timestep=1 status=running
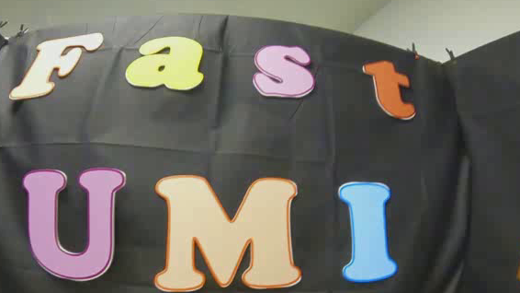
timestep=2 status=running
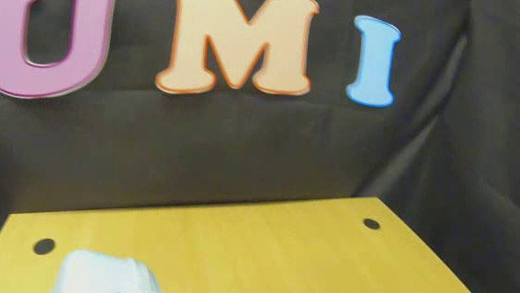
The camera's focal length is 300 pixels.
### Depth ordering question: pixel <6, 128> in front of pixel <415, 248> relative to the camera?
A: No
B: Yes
B: Yes

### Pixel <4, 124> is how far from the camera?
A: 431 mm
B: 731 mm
A: 431 mm

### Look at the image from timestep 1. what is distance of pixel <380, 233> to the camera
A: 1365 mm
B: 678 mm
B: 678 mm

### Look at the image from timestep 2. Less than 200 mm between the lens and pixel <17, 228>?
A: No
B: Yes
A: No

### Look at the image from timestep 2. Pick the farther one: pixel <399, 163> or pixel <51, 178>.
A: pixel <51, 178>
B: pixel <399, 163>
B: pixel <399, 163>

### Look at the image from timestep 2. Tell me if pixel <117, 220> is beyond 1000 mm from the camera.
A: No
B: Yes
A: No

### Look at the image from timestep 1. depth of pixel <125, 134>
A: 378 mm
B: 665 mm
B: 665 mm

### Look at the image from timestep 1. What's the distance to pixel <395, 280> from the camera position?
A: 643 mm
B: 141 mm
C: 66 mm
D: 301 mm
A: 643 mm

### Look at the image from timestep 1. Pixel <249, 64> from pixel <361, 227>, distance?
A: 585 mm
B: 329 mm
A: 585 mm

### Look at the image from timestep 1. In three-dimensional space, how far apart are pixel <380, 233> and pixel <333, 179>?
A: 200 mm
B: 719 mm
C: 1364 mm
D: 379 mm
A: 200 mm

